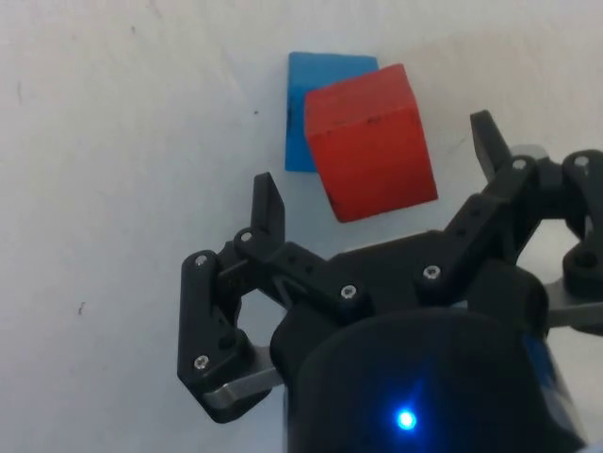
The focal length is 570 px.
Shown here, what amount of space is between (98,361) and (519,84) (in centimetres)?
37.5

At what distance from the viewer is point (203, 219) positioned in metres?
0.388

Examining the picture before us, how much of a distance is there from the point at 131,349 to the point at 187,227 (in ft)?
0.440

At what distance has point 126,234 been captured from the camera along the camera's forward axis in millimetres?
396

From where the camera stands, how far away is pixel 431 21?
310 mm

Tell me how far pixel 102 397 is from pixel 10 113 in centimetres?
26.3

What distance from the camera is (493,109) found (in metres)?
0.340

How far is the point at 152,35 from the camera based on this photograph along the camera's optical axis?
316 mm

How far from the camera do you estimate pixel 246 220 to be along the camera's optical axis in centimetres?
38.7

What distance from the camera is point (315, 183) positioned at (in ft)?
1.216

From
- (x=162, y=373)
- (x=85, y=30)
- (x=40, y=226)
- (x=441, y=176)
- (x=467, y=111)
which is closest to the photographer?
(x=85, y=30)

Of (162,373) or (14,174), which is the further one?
(162,373)

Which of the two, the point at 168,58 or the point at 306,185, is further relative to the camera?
the point at 306,185

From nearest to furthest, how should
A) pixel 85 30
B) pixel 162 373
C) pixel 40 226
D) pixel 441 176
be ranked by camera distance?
pixel 85 30 → pixel 441 176 → pixel 40 226 → pixel 162 373

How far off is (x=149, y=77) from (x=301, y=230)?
13.7 centimetres

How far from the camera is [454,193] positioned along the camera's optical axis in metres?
0.375

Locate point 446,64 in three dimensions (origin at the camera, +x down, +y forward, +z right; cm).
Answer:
(-9.7, 32.4, 8.0)

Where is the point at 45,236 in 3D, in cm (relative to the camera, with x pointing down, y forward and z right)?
(0.0, 39.7, -17.7)

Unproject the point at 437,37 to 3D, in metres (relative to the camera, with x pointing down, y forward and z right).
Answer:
(-0.109, 0.315, 0.073)

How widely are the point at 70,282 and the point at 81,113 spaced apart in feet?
0.453

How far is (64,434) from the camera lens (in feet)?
1.742

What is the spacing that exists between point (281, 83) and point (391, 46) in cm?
6.5

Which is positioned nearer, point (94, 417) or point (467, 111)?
point (467, 111)
